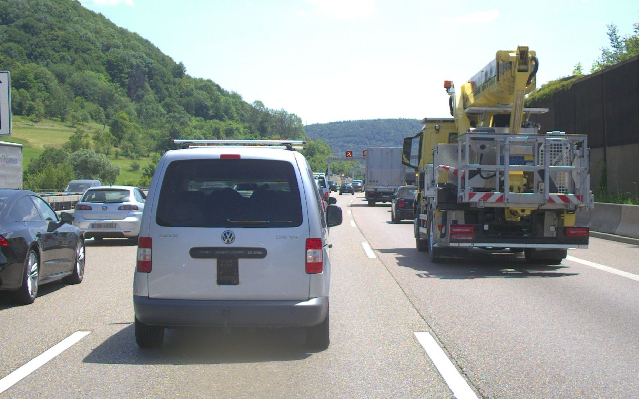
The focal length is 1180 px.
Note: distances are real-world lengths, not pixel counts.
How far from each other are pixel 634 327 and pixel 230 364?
4.82m

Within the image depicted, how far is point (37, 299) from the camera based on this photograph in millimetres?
14193

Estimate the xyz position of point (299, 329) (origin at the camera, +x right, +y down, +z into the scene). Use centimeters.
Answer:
(-16, 105, 965)

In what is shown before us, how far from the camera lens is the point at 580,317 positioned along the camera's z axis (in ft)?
43.5

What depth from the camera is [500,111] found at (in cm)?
2101

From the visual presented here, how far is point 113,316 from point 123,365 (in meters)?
3.59

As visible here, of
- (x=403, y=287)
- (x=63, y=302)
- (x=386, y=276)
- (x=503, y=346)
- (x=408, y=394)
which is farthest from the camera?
(x=386, y=276)

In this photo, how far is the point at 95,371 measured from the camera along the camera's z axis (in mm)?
9449

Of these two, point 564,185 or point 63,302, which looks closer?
point 63,302

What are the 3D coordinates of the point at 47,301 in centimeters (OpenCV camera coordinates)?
(-342, 128, 1487)

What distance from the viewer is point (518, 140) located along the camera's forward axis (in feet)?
62.0

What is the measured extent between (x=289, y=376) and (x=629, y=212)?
25127mm

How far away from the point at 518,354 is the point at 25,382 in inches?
170

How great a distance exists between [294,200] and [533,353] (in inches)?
99.1

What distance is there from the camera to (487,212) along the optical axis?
21159 millimetres

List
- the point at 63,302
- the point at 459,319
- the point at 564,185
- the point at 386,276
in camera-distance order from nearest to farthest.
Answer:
the point at 459,319
the point at 63,302
the point at 386,276
the point at 564,185

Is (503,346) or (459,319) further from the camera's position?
(459,319)

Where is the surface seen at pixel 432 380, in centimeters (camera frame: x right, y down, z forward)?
(86, 138, 903)

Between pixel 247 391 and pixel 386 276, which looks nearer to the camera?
pixel 247 391

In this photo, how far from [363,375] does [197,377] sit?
4.30 feet

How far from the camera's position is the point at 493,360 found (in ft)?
33.0

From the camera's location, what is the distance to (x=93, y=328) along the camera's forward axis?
12.1 m

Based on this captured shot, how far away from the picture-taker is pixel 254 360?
10036mm
